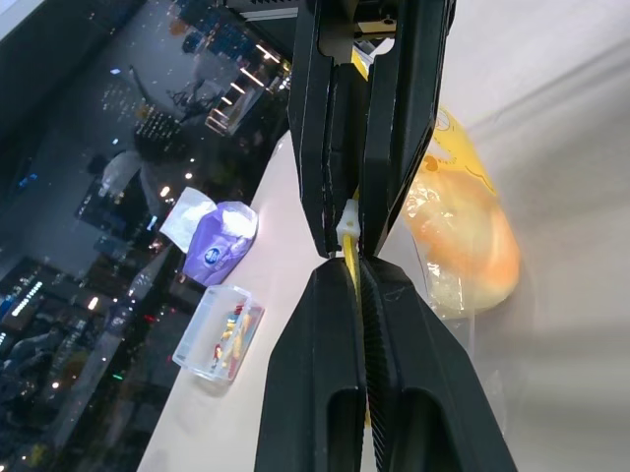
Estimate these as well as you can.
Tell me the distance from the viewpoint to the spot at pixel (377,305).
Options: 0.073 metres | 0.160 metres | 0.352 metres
0.073 metres
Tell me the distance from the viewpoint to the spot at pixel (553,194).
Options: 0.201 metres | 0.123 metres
0.201 metres
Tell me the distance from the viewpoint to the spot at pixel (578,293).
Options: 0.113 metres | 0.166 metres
0.166 metres
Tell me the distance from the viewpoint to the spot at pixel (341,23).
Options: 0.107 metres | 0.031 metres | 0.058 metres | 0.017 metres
0.107 metres
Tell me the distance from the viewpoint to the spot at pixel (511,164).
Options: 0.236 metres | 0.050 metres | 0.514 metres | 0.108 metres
0.236 metres
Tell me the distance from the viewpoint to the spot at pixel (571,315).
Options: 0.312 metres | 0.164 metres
0.164 metres
